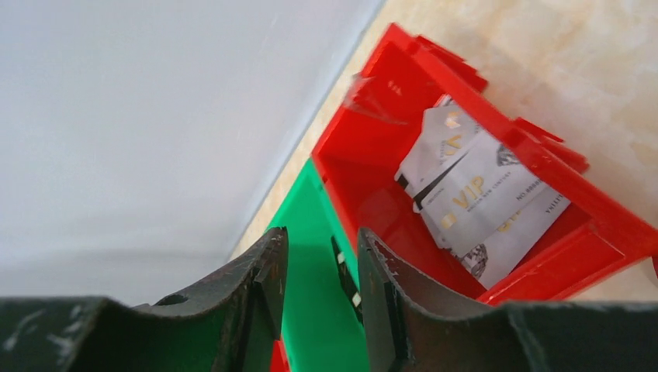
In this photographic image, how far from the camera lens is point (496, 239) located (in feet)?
0.715

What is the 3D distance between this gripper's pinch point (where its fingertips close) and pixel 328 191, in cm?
10.4

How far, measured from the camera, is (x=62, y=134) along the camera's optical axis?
368 millimetres

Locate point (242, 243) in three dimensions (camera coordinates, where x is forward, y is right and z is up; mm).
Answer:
(603, -156, -100)

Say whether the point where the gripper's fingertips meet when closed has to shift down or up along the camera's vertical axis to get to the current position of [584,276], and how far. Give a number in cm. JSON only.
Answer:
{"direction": "down", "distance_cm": 2.1}

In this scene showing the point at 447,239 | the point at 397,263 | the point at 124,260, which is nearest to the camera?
the point at 397,263

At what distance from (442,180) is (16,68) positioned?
392mm

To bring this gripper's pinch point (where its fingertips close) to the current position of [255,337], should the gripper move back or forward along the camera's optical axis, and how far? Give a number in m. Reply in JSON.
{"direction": "back", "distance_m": 0.067}

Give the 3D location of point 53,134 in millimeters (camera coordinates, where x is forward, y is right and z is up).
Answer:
(365, -303, 59)

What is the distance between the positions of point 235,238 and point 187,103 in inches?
12.20

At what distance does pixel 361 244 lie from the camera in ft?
0.414

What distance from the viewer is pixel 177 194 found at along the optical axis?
495mm

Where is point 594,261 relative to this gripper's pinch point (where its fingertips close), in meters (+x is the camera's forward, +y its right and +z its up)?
(0.003, 0.126, -0.013)

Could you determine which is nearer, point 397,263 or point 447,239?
point 397,263

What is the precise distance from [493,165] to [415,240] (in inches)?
2.93

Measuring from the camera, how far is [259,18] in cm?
33.9

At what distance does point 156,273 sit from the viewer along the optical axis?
64.3cm

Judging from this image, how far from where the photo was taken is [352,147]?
0.275m

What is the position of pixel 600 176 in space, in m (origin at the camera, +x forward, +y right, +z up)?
(0.182, 0.149, 0.007)

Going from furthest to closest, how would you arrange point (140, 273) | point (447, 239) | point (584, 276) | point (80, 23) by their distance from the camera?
point (140, 273) → point (80, 23) → point (447, 239) → point (584, 276)

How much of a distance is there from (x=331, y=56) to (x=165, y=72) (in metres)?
0.185

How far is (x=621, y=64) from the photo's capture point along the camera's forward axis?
0.179m

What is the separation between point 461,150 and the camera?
245 millimetres

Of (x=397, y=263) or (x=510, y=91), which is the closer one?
(x=397, y=263)

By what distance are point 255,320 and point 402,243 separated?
168 millimetres

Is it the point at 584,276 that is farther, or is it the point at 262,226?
the point at 262,226

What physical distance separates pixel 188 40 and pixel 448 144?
27.0cm
